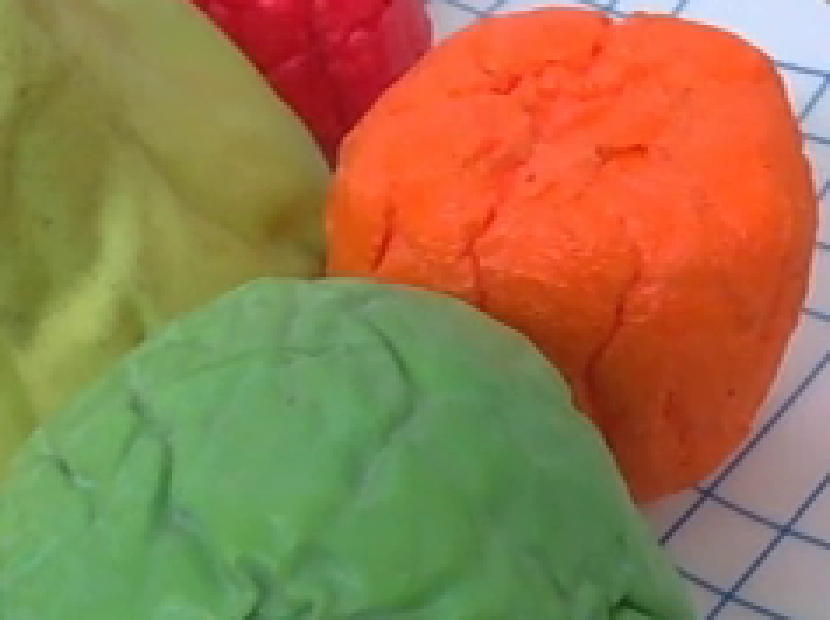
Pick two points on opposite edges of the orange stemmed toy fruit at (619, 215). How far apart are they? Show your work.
Real span ~ 5.5 cm
Edges: (419, 65), (789, 342)
Span in pixels = sqrt((789 - 419)**2 + (342 - 65)**2) = 462 px
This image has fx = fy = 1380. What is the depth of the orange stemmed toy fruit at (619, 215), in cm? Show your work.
Depth = focal length * real span / span in pixels = 1380 * 5.5 / 462 = 16.4 cm
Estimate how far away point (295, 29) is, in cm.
19.8
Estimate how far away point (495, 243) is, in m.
0.147
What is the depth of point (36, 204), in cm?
14.1
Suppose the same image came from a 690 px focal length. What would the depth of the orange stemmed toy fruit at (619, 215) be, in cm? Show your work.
Depth = focal length * real span / span in pixels = 690 * 5.5 / 462 = 8.2 cm
